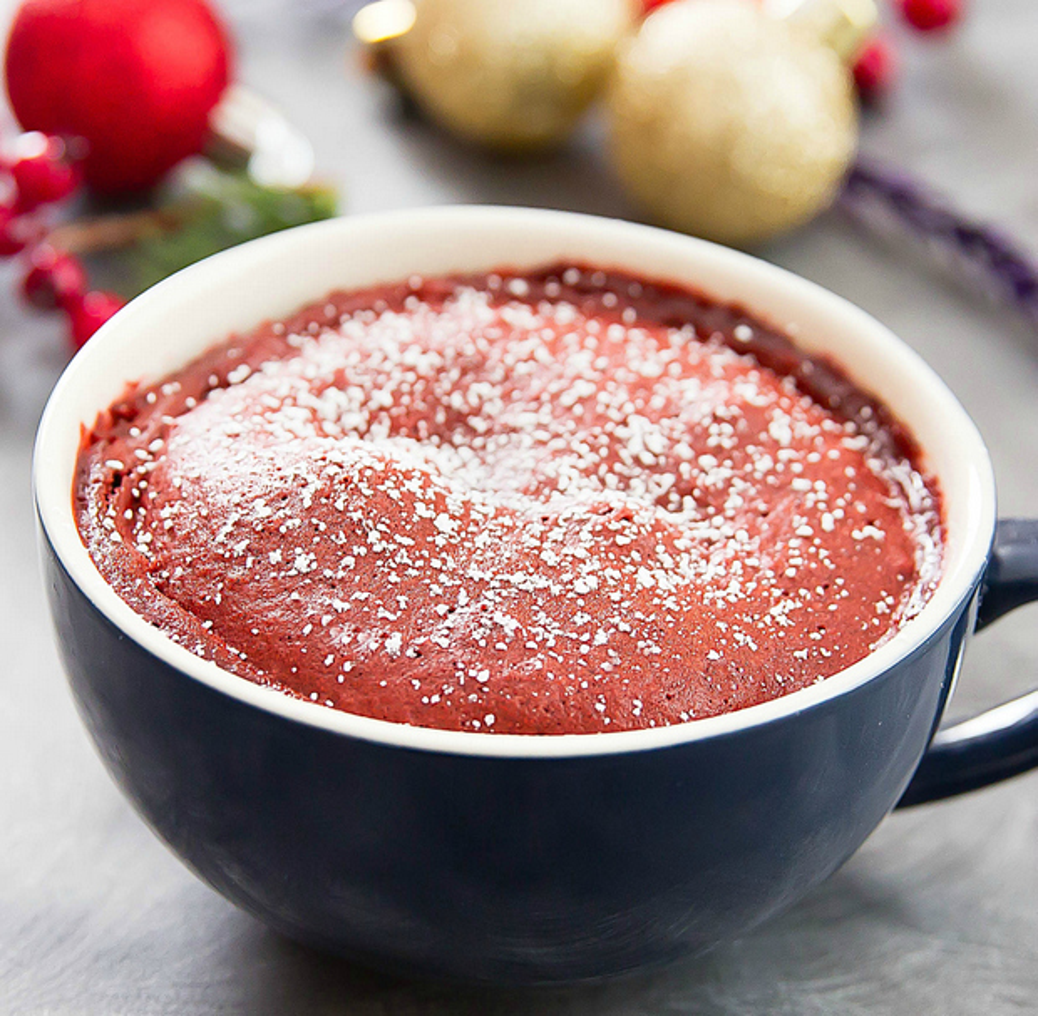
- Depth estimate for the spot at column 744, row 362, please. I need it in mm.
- 272 millimeters
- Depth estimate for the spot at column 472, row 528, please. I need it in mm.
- 237 millimeters
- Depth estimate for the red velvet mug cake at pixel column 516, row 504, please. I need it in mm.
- 243 millimeters
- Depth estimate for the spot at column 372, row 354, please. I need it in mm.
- 263 millimeters
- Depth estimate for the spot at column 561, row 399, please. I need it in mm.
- 259 millimeters
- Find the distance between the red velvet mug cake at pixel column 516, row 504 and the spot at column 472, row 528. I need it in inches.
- 0.3 inches
